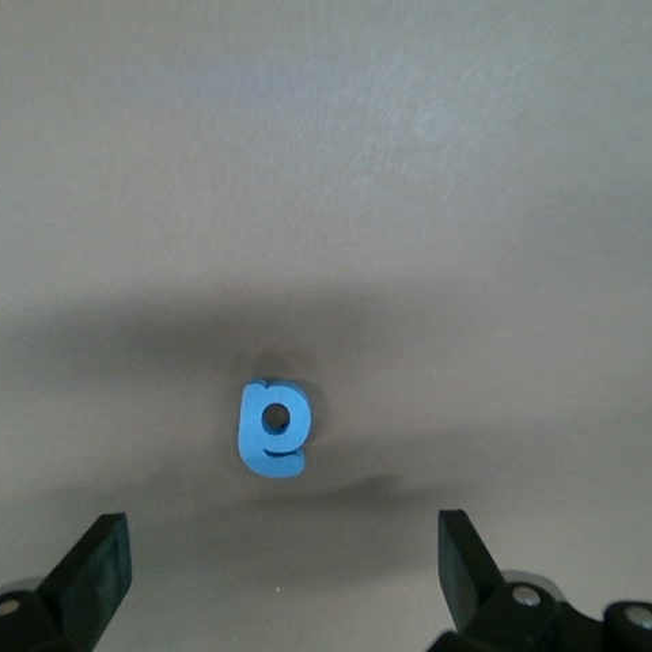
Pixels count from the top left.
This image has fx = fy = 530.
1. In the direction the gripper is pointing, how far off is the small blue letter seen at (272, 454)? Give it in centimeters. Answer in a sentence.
For the fingertips to be even with the small blue letter seen at (272, 454), the arm must advance 1.9 centimeters.
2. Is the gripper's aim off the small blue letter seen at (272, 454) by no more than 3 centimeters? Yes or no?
yes
